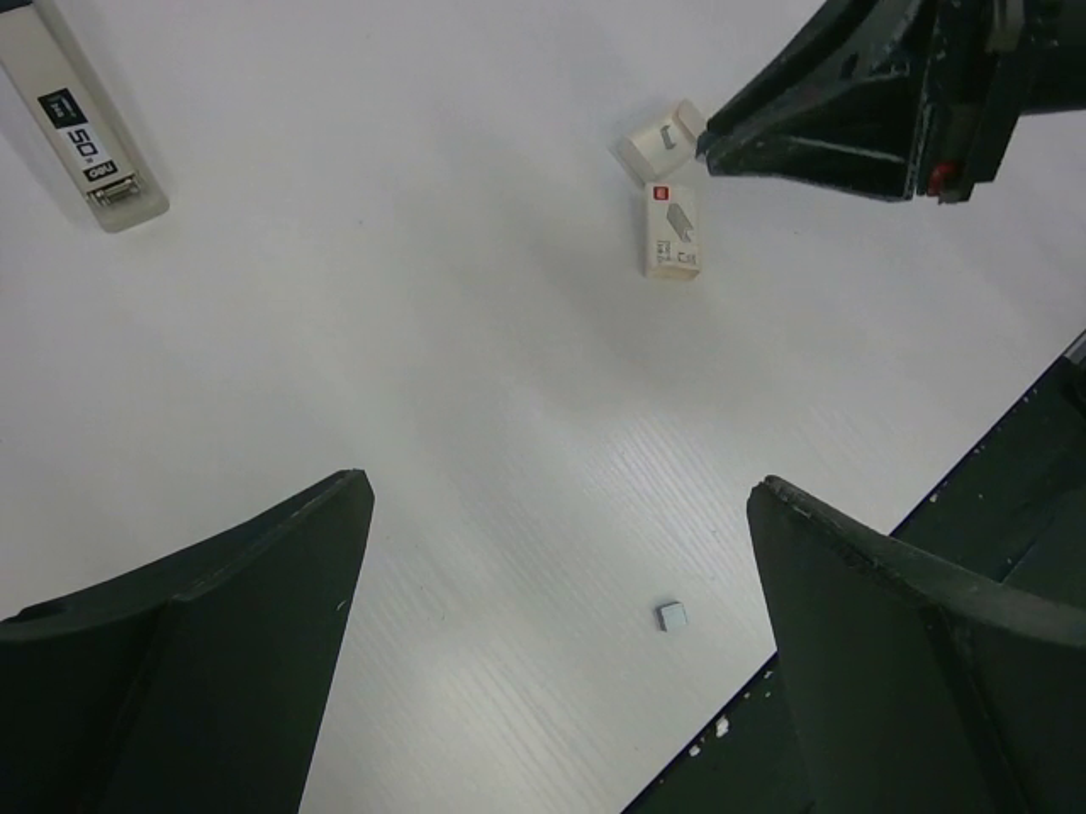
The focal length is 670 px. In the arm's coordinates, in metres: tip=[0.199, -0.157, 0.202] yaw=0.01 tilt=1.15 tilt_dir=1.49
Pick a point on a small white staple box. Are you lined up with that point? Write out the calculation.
Small white staple box: at (672, 253)
Spot straight below the gripper: (480, 547)
Gap right in the picture ≈ 0.100 m
Gap up in the picture ≈ 0.159 m
Picture right, in the arm's axes = (cos(yaw), sin(yaw)) = (cos(0.01), sin(0.01)) = (1.000, 0.010)
Picture up, in the arm's axes = (-sin(yaw), cos(yaw)) = (-0.010, 1.000)
Move = gap right × picture right + gap up × picture up = 0.100 × (1.000, 0.010) + 0.159 × (-0.010, 1.000) = (0.098, 0.160) m
Goal = tip + move = (0.199, -0.157) + (0.098, 0.160) = (0.297, 0.003) m
Length of the move = √(0.098² + 0.160²) = 0.188 m
Lined up (within 0.02 m)? 0.188 ≥ 0.02, so no
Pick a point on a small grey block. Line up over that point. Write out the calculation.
Small grey block: at (672, 614)
Spot straight below the gripper: (480, 547)
Gap right in the picture ≈ 0.099 m
Gap up in the picture ≈ -0.033 m
Picture right, in the arm's axes = (cos(yaw), sin(yaw)) = (cos(0.01), sin(0.01)) = (1.000, 0.010)
Picture up, in the arm's axes = (-sin(yaw), cos(yaw)) = (-0.010, 1.000)
Move = gap right × picture right + gap up × picture up = 0.099 × (1.000, 0.010) + (-0.033) × (-0.010, 1.000) = (0.099, -0.032) m
Goal = tip + move = (0.199, -0.157) + (0.099, -0.032) = (0.298, -0.189) m
Length of the move = √(0.099² + (-0.032)²) = 0.104 m
Lined up already (within 0.02 m)? 0.104 ≥ 0.02, so no
